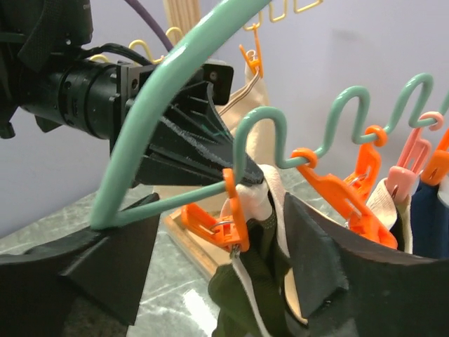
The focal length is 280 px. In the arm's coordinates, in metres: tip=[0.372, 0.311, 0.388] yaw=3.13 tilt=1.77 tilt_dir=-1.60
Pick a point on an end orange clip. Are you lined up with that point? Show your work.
End orange clip: pixel (255, 61)
Where the gripper would land if it went straight down: (236, 293)
Offset right in the image ≈ 0.037 m
Offset up in the image ≈ 0.322 m
Image right, in the arm's axes = (cos(yaw), sin(yaw)) = (cos(3.13), sin(3.13)) = (-1.000, 0.012)
Image up, in the arm's axes = (-sin(yaw), cos(yaw)) = (-0.012, -1.000)
Move = offset right × image right + offset up × image up = 0.037 × (-1.000, 0.012) + 0.322 × (-0.012, -1.000) = (-0.041, -0.322) m
Target = tip + move = (0.372, 0.311) + (-0.041, -0.322) = (0.331, -0.011) m
Length of the move = √((-0.041)² + (-0.322)²) = 0.325 m
Lined up (within 0.02 m)? 0.325 ≥ 0.02, so no
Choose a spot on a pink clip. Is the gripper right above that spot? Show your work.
Pink clip: pixel (403, 175)
Where the gripper would land if it went straight down: (236, 293)
Offset right in the image ≈ 0.130 m
Offset up in the image ≈ 0.052 m
Image right, in the arm's axes = (cos(yaw), sin(yaw)) = (cos(3.13), sin(3.13)) = (-1.000, 0.012)
Image up, in the arm's axes = (-sin(yaw), cos(yaw)) = (-0.012, -1.000)
Move = offset right × image right + offset up × image up = 0.130 × (-1.000, 0.012) + 0.052 × (-0.012, -1.000) = (-0.131, -0.050) m
Target = tip + move = (0.372, 0.311) + (-0.131, -0.050) = (0.241, 0.261) m
Length of the move = √((-0.131)² + (-0.050)²) = 0.140 m
Lined up (within 0.02 m)? 0.140 ≥ 0.02, so no
